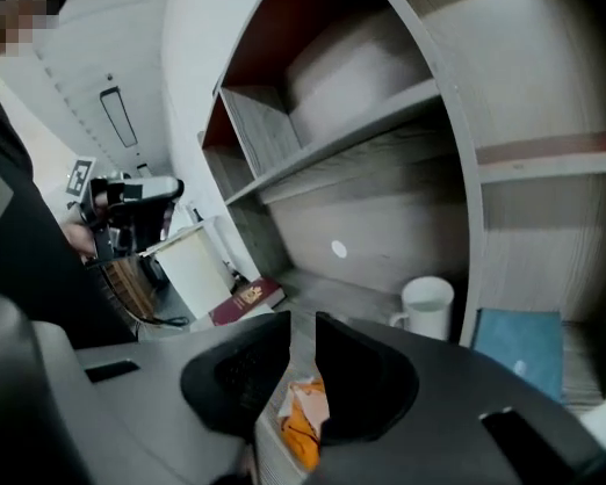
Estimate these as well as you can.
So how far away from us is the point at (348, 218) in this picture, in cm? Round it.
About 37 cm.
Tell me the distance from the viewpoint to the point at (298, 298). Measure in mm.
About 513 mm.
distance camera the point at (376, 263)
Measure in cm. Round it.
About 37 cm.
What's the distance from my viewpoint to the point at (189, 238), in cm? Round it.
About 92 cm.
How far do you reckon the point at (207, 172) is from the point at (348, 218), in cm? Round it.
About 113 cm.
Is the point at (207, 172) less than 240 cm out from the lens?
Yes.
